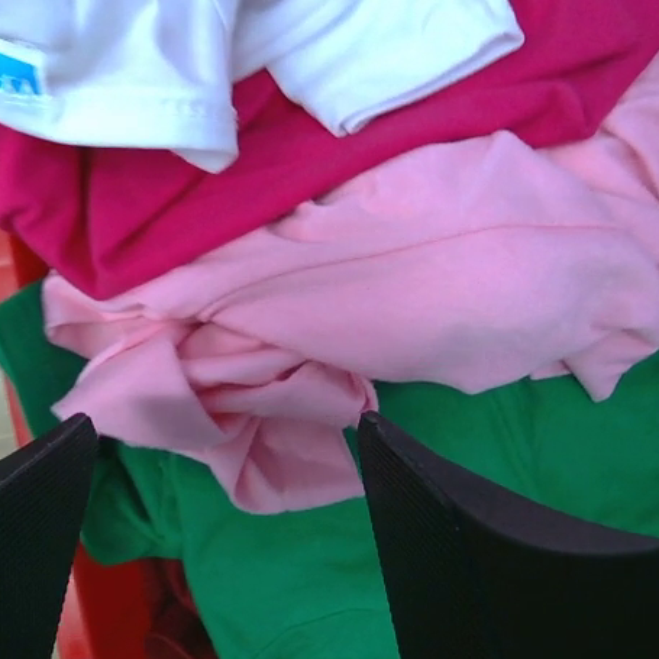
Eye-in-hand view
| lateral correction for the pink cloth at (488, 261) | Right 7.2 centimeters |
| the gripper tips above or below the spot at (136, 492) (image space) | Above |
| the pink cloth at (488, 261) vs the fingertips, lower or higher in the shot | Higher |
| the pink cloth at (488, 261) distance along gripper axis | 3.5 centimeters |
